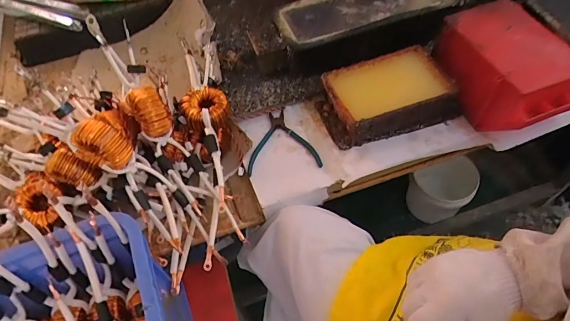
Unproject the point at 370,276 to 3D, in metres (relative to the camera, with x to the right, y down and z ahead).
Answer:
(0.114, 0.154, 0.491)

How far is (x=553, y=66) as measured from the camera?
0.596m

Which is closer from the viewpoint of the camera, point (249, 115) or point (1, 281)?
point (1, 281)

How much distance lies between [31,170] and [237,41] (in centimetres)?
49.2

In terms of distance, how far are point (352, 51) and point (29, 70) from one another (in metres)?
0.736

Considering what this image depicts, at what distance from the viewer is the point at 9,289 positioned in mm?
471

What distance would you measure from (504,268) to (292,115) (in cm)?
44.6

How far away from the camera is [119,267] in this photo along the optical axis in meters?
0.518

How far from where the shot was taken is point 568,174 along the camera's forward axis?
3.693ft

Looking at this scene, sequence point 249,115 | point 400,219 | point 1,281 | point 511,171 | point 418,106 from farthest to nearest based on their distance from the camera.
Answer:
1. point 400,219
2. point 511,171
3. point 249,115
4. point 418,106
5. point 1,281

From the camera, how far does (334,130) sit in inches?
26.42

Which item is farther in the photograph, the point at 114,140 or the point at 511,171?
the point at 511,171

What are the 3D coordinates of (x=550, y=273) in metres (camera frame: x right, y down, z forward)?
(0.236, 0.100, 0.328)

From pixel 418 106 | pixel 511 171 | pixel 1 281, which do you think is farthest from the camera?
pixel 511 171

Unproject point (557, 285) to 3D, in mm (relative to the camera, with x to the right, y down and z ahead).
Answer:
(241, 110, 327)

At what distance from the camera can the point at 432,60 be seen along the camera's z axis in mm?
637

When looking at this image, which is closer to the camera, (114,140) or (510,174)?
(114,140)

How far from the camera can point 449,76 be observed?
624 mm

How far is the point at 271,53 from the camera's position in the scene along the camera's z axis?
71.8cm

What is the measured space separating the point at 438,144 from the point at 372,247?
0.729ft

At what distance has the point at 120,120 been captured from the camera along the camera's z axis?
591 millimetres

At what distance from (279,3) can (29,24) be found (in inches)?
22.44

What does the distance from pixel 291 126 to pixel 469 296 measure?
425mm
